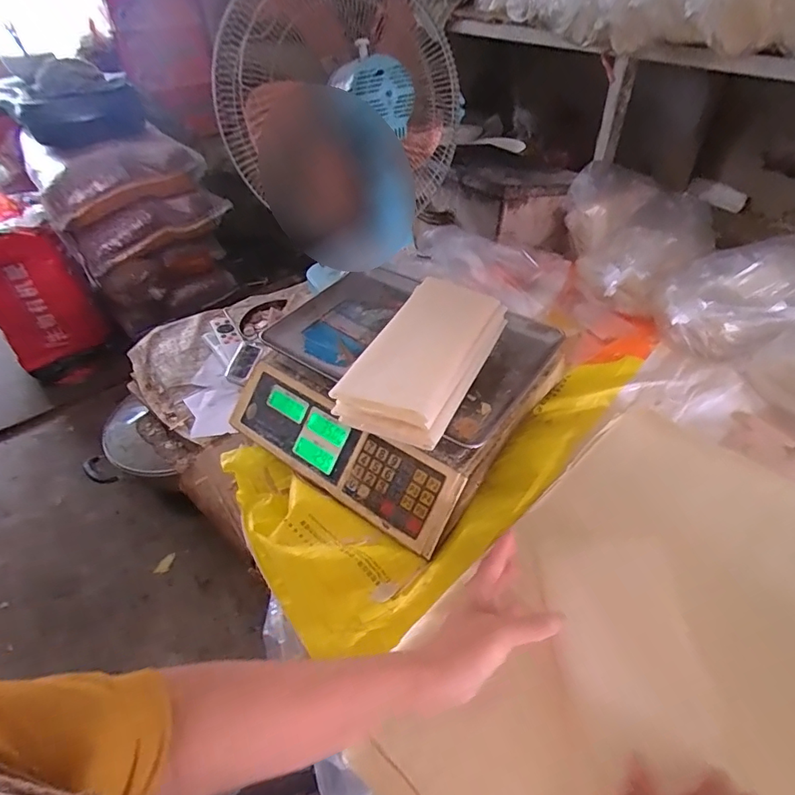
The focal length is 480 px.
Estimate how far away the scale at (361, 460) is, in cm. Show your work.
Endpoints: (515, 313), (367, 522)
Real size ~ 33.6 cm
Apparent size = sqrt((515 - 367)**2 + (522 - 313)**2) = 256 px
Depth = focal length * real size / apparent size = 480 * 33.6 / 256 = 63.0 cm
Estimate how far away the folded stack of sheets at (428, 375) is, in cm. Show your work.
Endpoints: (463, 286), (376, 436)
Real size ~ 20.3 cm
Apparent size = sqrt((463 - 376)**2 + (436 - 286)**2) = 173 px
Depth = focal length * real size / apparent size = 480 * 20.3 / 173 = 56.3 cm
